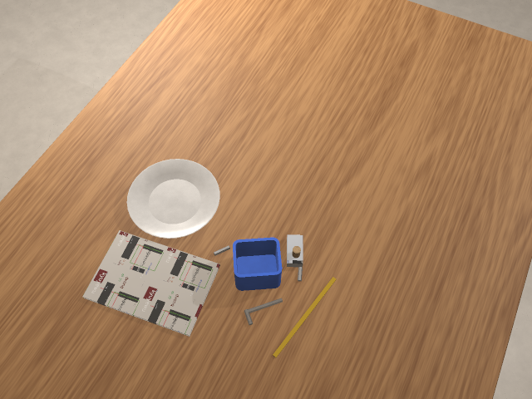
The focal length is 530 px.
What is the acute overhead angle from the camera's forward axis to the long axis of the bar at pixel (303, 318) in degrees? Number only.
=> 37
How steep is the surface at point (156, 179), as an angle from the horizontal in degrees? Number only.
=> 23
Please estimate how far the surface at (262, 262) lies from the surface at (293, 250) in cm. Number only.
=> 7.7
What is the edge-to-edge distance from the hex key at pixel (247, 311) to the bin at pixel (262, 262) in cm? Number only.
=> 2.5
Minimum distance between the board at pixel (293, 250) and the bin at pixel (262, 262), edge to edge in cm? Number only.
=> 1.6
